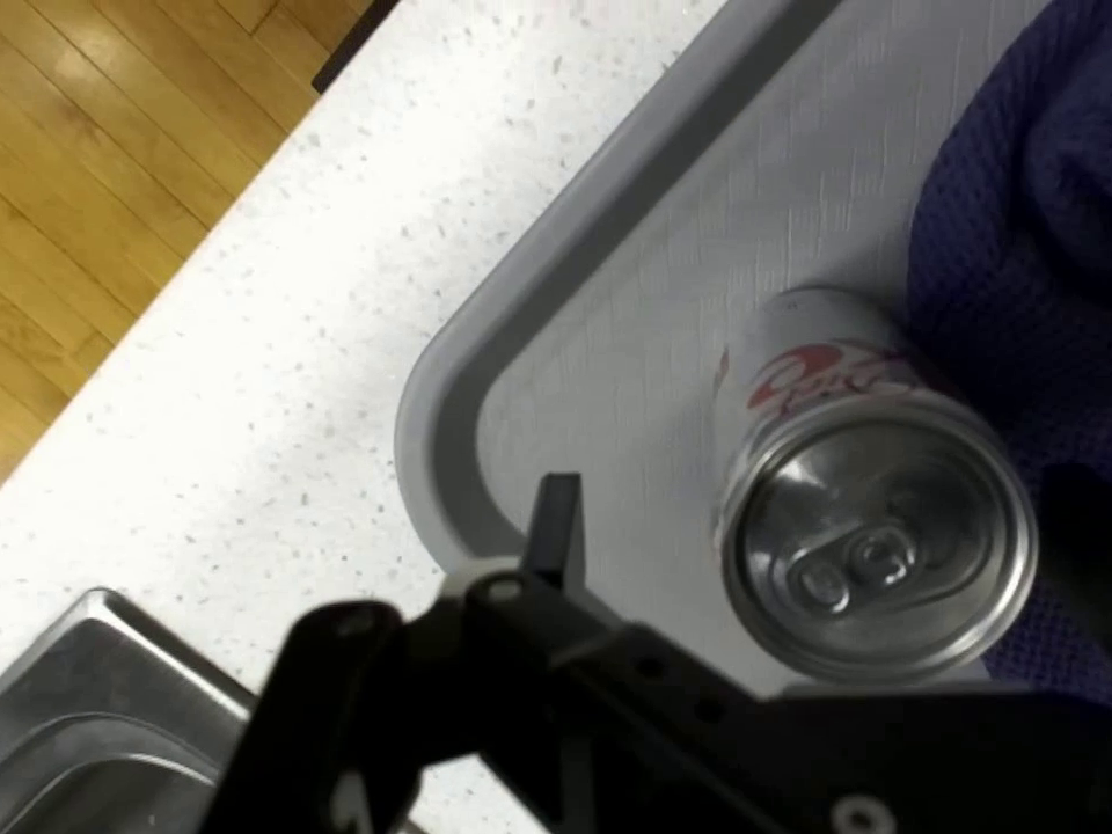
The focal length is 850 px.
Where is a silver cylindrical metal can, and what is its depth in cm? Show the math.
Location: (872, 525)
Edges: (733, 608), (958, 401)
Span in pixels = √((958 − 733)² + (608 − 401)²) = 306 px
True span ≈ 5.3 cm
Depth = focal length × true span ÷ span in pixels = 850 × 5.3 ÷ 306 = 14.7 cm
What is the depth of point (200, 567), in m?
0.285
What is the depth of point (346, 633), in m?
0.104
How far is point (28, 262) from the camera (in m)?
1.179
